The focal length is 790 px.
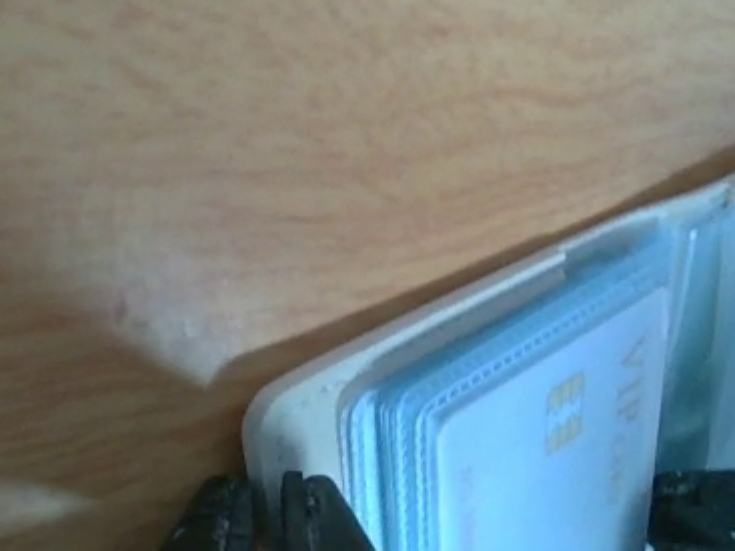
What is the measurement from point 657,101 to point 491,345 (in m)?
0.054

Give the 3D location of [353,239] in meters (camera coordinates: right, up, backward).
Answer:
(-0.002, 0.005, -0.098)

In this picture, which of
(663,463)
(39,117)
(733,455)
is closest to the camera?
(39,117)

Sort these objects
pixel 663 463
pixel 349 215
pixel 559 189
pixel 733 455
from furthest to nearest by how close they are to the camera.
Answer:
pixel 733 455 → pixel 663 463 → pixel 559 189 → pixel 349 215

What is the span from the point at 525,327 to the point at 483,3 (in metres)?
0.045

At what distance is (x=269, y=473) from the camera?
9.5 cm

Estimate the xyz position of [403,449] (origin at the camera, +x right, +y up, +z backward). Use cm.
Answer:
(0.4, -2.2, -10.2)

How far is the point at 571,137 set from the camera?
0.398 feet

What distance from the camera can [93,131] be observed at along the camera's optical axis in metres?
0.071

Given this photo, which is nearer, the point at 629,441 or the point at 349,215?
the point at 349,215

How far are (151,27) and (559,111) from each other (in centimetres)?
6.6

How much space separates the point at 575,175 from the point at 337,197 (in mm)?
47

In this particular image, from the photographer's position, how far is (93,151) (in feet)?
0.236

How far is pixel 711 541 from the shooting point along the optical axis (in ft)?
0.509

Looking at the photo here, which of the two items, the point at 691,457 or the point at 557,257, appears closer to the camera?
the point at 557,257

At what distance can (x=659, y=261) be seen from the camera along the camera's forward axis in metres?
0.136

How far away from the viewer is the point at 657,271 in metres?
0.135

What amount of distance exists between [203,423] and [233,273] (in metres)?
0.018

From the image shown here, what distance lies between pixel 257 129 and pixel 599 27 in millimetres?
61

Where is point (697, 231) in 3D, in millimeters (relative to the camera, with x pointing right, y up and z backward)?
(58, 8, -146)

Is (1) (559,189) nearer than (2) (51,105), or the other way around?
(2) (51,105)

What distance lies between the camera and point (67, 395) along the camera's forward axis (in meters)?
0.078

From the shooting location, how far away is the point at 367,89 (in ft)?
0.303
